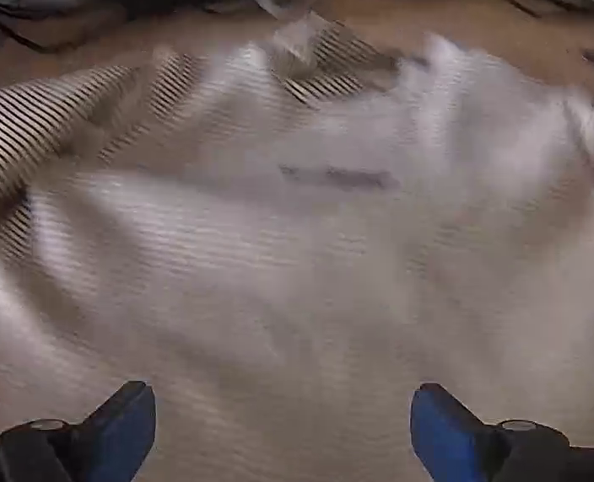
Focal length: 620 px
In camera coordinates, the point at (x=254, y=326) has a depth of 27 cm.
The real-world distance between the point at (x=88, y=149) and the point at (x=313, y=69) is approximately 14 cm.
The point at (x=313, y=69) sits 38 cm from the camera.
